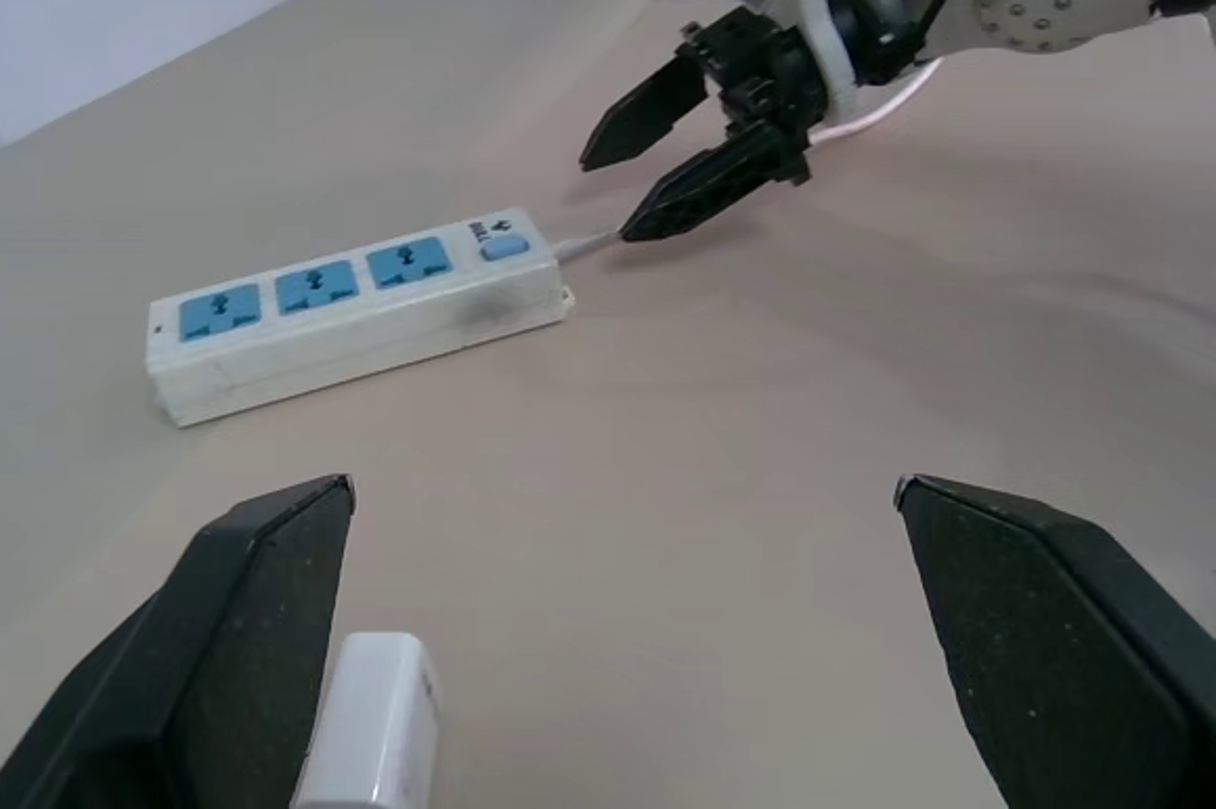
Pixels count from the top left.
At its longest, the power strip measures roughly 164 mm.
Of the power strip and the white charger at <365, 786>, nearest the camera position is the white charger.
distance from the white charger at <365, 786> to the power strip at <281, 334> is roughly 191 mm
